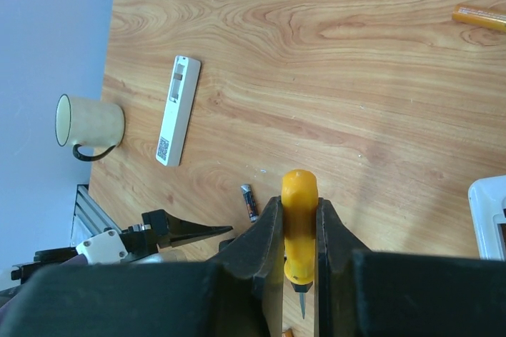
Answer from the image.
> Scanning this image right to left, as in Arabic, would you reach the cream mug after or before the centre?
after
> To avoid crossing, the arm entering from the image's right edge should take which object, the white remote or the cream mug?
the white remote
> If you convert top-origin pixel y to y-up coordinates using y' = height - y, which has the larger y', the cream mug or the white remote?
the white remote
